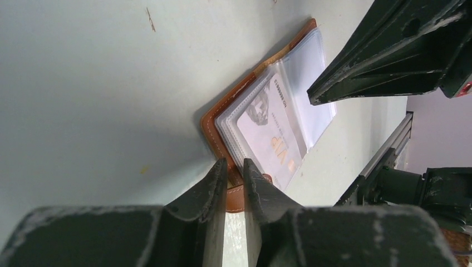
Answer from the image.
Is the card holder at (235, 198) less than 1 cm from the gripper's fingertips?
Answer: no
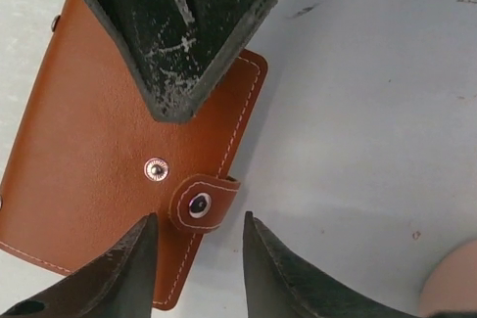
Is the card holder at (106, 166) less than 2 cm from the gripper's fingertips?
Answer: no
